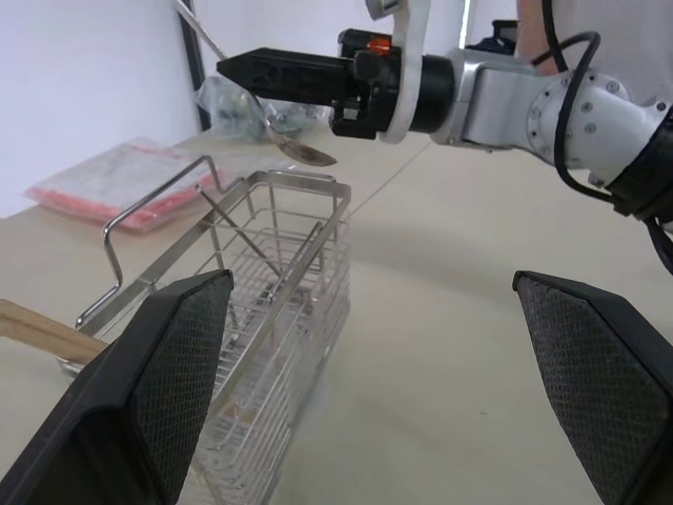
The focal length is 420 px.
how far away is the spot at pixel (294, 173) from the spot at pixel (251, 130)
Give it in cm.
approximately 43.6 centimeters

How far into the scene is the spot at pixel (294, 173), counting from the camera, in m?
approximately 0.310 meters

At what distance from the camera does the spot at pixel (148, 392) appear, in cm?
approximately 6.1 centimeters

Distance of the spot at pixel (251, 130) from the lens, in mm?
approximately 704 millimeters

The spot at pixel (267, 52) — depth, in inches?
approximately 9.3 inches

